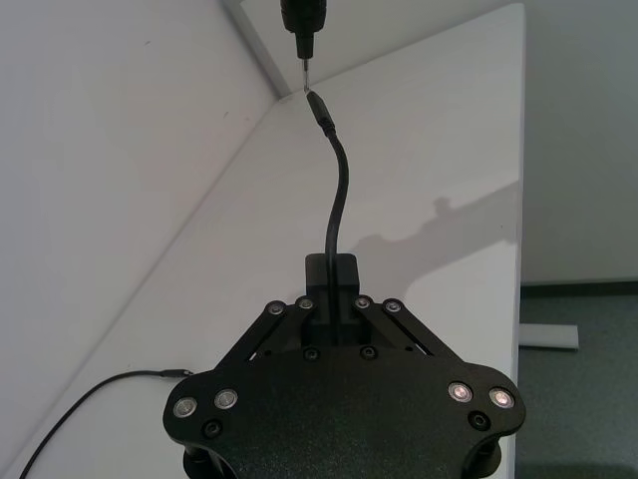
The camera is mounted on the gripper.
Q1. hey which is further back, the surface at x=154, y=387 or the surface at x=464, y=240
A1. the surface at x=154, y=387

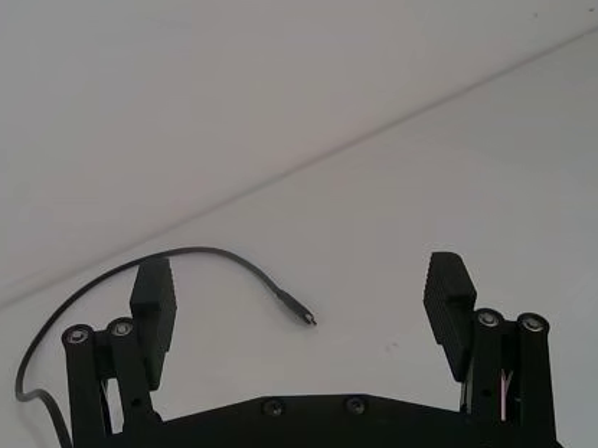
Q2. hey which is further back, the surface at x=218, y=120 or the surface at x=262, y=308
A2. the surface at x=218, y=120

